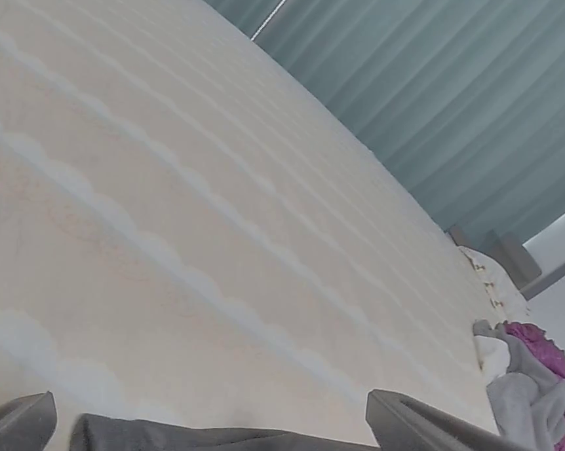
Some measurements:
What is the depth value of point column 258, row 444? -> 128mm
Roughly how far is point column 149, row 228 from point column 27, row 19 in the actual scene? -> 229mm
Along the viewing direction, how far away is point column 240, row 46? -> 823mm
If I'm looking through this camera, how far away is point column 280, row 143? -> 445mm
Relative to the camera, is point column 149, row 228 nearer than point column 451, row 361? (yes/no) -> yes
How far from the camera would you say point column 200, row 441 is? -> 110mm
